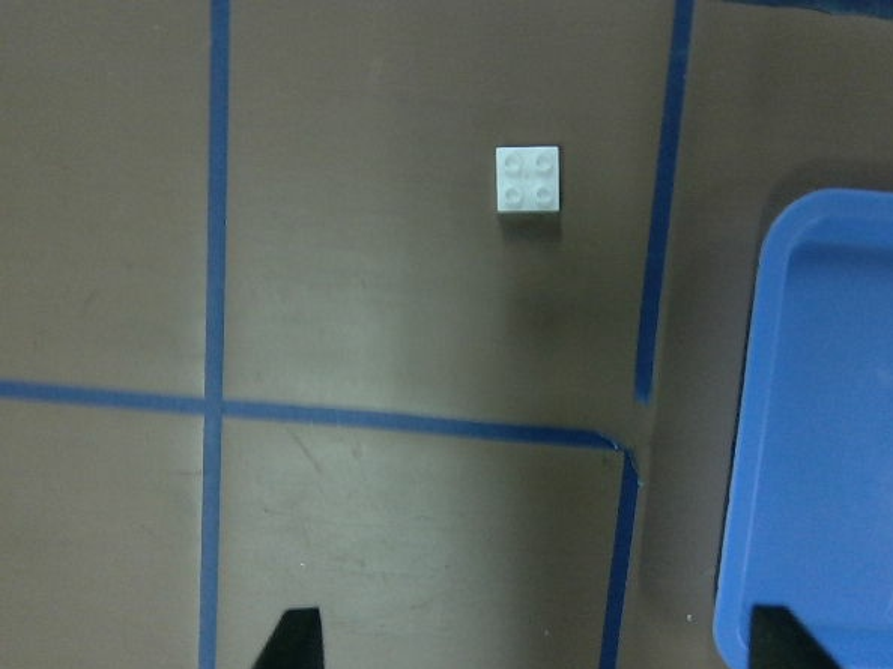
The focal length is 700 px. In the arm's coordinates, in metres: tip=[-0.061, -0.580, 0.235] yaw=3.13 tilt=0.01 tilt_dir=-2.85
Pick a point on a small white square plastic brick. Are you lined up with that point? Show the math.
Small white square plastic brick: pixel (526, 172)
Where the gripper would land: (503, 417)
Offset right in the image ~ 0.014 m
Offset up in the image ~ 0.135 m
Image right, in the arm's axes = (cos(yaw), sin(yaw)) = (cos(3.13), sin(3.13)) = (-1.000, 0.012)
Image up, in the arm's axes = (-sin(yaw), cos(yaw)) = (-0.012, -1.000)
Move = offset right * image right + offset up * image up = 0.014 * (-1.000, 0.012) + 0.135 * (-0.012, -1.000) = (-0.016, -0.135) m
New position = tip + move = (-0.061, -0.580) + (-0.016, -0.135) = (-0.077, -0.715) m
Length of the move = sqrt((-0.016)**2 + (-0.135)**2) = 0.136 m
Lined up (within 0.02 m)? 0.136 >= 0.02, so no
